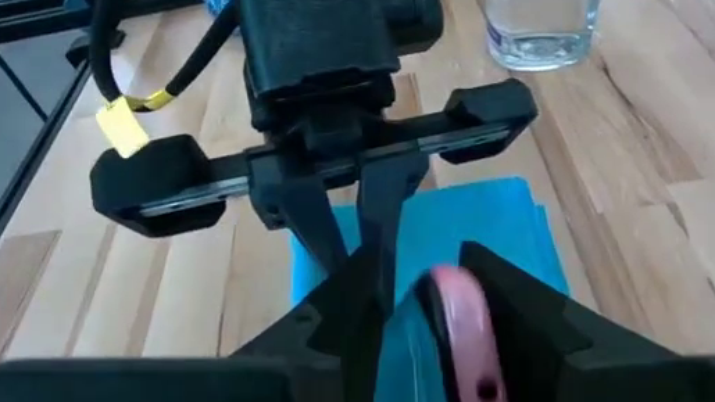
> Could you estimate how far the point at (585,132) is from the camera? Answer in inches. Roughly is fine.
11 inches
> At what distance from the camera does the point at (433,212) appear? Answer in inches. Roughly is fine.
10 inches
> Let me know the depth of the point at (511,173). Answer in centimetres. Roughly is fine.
28 centimetres
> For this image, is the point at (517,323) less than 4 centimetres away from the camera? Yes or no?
no
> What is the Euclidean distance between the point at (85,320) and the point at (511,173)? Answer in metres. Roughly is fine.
0.27 metres
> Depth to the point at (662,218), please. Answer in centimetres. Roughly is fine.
24 centimetres
